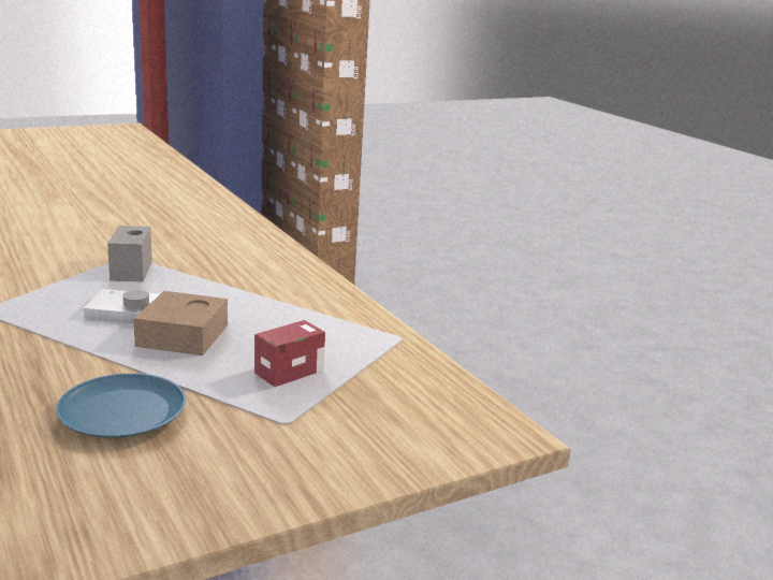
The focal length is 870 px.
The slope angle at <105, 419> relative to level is 0°.
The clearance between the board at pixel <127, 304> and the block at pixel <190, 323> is 0.6 inches.
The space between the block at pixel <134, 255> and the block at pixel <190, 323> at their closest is 5.4 inches.
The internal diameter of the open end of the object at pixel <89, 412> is 5.3 inches.
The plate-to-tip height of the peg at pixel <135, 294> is 0.5 inches.
